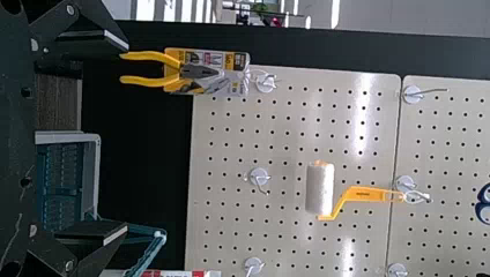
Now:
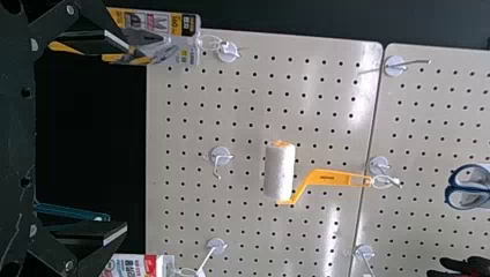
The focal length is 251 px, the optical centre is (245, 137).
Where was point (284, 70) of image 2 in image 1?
[315, 99]
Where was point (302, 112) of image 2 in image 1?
[332, 136]
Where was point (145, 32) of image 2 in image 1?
[202, 68]
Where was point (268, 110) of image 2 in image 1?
[302, 134]
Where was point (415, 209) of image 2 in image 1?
[443, 227]
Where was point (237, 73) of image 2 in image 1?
[274, 102]
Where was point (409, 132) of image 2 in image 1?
[430, 153]
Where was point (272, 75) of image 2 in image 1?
[304, 103]
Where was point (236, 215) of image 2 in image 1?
[272, 234]
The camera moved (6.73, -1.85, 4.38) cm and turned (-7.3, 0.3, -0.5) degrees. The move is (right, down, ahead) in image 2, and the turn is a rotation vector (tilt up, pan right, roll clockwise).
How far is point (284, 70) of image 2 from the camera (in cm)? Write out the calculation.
Match in image 1: (315, 99)
Lens distortion: small
Corrected for the turn = (315, 99) rotated by (7.3, -0.3, 0.5) degrees = (316, 66)
Disparity in x = 316 − 284 = 32 px
Pixels from centre = 316 − 245 = 71 px
Depth = (focal length × move right − pixels from centre × move ahead) / disparity = (251 × 6.73 − 71 × 4.38) / 32 = (1689.23 − 310.98) / 32 = 1378.25 / 32 = 43.1 cm
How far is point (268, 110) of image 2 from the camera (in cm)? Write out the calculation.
Match in image 1: (302, 134)
Lens distortion: small
Corrected for the turn = (302, 134) rotated by (7.3, -0.3, 0.5) degrees = (301, 102)
Disparity in x = 301 − 268 = 33 px
Pixels from centre = 301 − 245 = 56 px
Depth = (focal length × move right − pixels from centre × move ahead) / disparity = (251 × 6.73 − 56 × 4.38) / 33 = (1689.23 − 245.28) / 33 = 1443.95 / 33 = 43.8 cm
